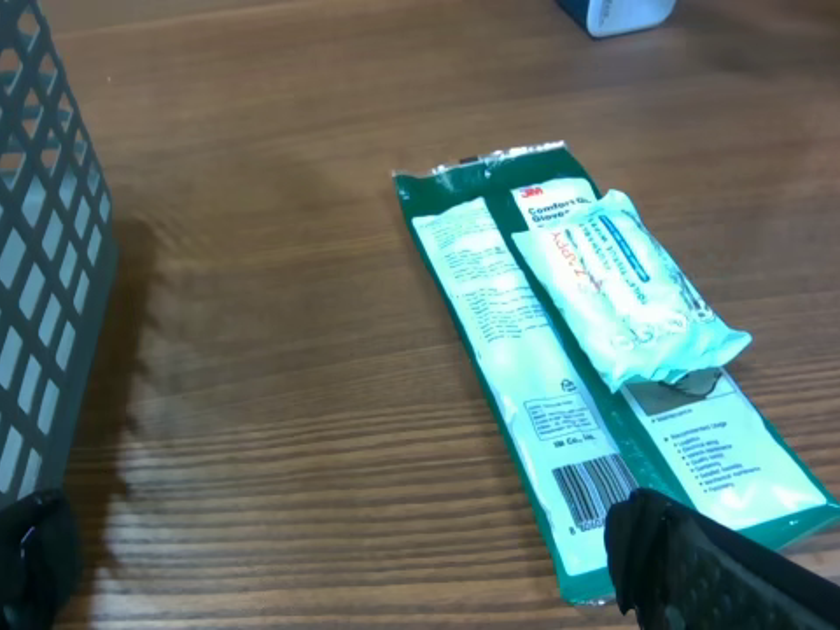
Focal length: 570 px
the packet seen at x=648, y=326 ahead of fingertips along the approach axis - 19 centimeters.
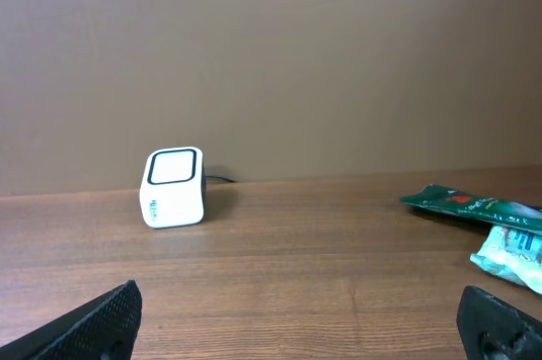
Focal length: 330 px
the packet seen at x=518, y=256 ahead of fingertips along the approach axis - 22 centimeters.
